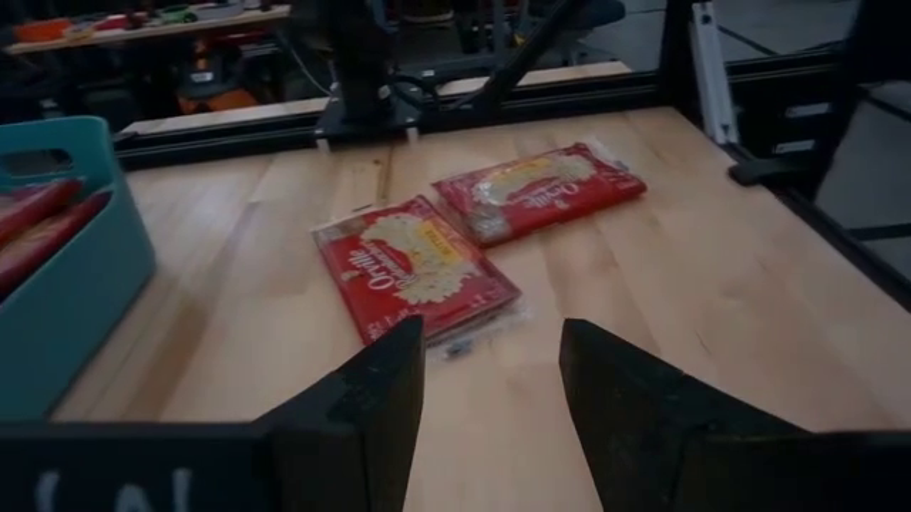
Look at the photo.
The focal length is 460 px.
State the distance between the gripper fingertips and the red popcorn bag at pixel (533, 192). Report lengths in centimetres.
I estimate 30.2 centimeters.
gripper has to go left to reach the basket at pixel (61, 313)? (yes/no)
Yes
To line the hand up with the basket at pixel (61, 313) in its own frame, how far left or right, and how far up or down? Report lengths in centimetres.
Move the gripper 25.9 centimeters left and 7.3 centimeters down.
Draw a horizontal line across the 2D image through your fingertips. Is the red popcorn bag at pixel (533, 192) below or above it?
In the 2D image, the red popcorn bag at pixel (533, 192) is above the fingertips.
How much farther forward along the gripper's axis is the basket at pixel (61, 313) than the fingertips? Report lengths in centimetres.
15.9 centimeters from the fingertips.
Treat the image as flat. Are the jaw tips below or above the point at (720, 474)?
In the image, the jaw tips are above the point at (720, 474).
